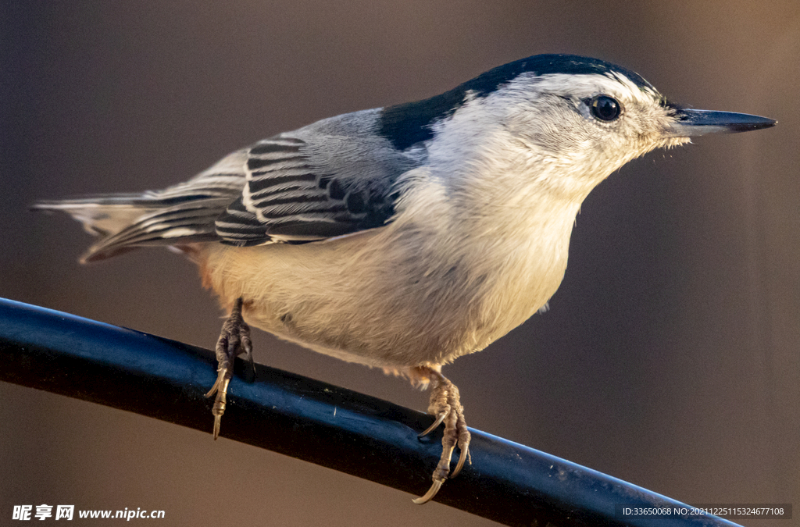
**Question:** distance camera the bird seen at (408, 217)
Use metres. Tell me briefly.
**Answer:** I'd say 0.19 meters.

